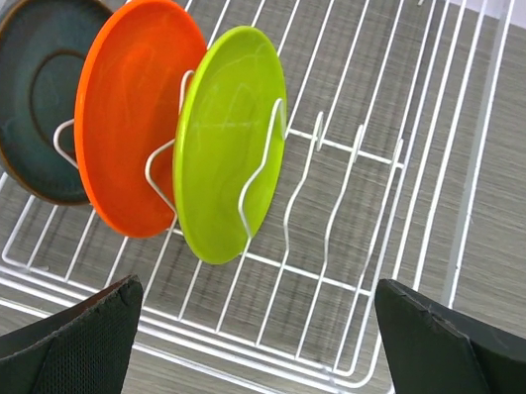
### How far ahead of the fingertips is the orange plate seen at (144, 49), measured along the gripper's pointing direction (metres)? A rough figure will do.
0.16 metres.

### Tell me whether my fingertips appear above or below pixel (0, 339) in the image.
Above.

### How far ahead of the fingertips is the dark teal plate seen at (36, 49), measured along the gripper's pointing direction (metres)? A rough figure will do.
0.15 metres.

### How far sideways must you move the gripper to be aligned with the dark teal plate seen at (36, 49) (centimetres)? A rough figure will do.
Left: 14 centimetres.

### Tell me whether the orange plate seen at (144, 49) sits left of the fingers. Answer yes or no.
Yes.

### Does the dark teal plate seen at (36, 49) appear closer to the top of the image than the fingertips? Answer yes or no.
Yes.

